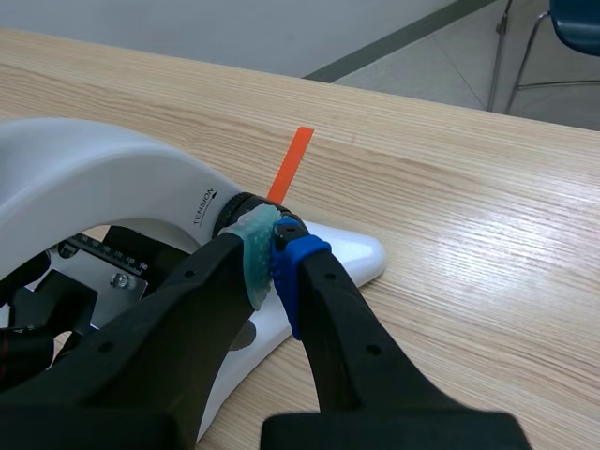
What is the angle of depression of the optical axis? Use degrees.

66°.

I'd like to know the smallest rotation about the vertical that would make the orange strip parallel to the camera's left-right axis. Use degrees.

66°.

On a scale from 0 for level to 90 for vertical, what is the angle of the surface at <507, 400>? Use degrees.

0°.

